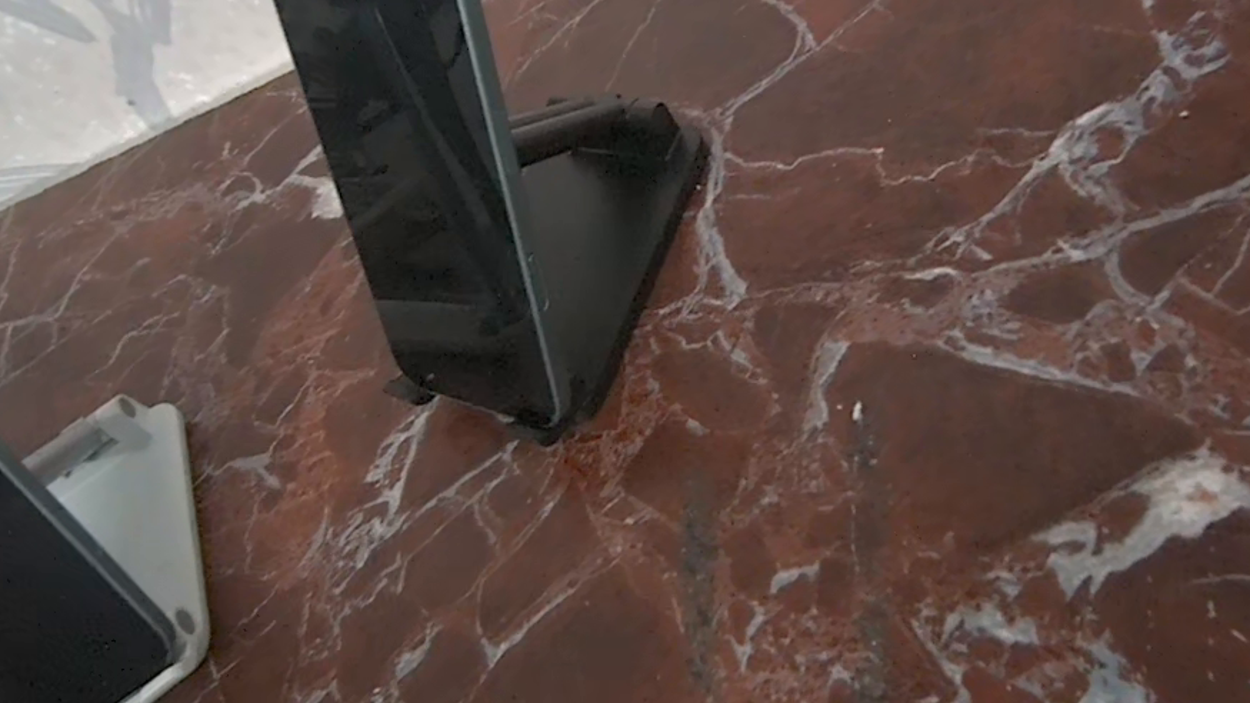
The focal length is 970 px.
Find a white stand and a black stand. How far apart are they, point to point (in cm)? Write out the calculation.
White stand: pixel (159, 505), depth ≈ 35.9 cm
Black stand: pixel (610, 236), depth ≈ 35.0 cm
Gap in the image plane ≈ 19.2 cm
Depth gap = 35.9 - 35.0 = 0.9 cm
Total distance = √(gap in the image plane² + depth gap²) = √(19.2² + 0.9²) = 19.2 cm
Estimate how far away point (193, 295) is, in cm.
43.4
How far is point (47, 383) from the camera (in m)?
0.439
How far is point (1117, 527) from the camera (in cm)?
24.4
